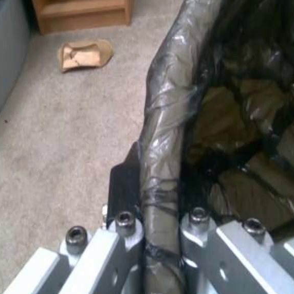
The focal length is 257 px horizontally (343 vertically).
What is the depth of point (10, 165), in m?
0.70
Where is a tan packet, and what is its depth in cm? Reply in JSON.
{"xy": [85, 56], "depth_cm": 93.5}
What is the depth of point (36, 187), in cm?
64.5
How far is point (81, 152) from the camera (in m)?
0.70
